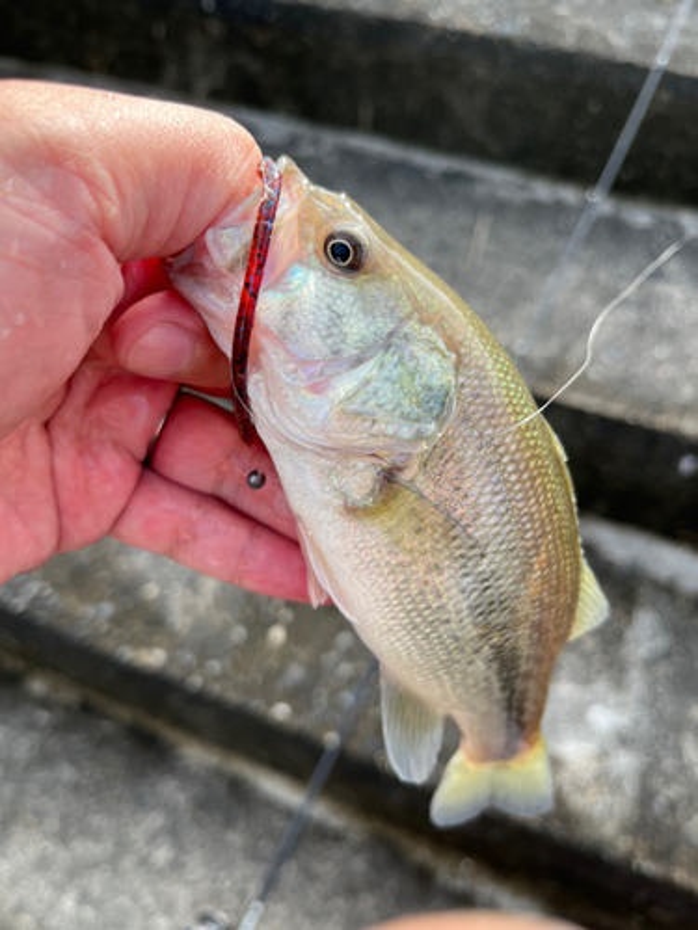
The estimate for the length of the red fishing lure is 0.07 meters.
